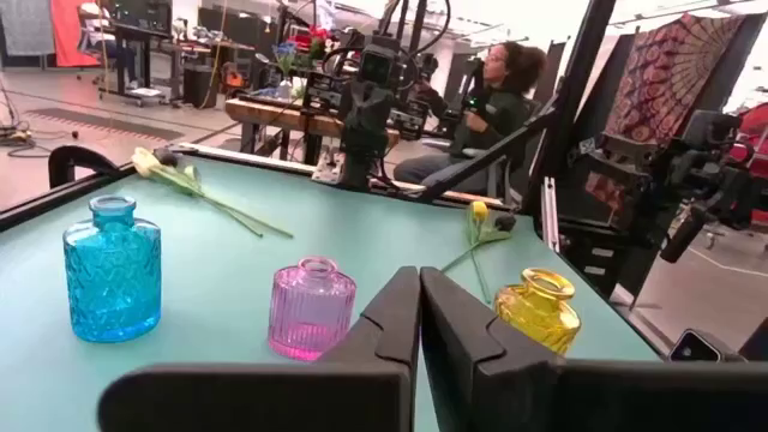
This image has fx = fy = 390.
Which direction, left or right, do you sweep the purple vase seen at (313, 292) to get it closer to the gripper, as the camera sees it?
Right

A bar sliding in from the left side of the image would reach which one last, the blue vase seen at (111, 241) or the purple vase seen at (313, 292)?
The purple vase

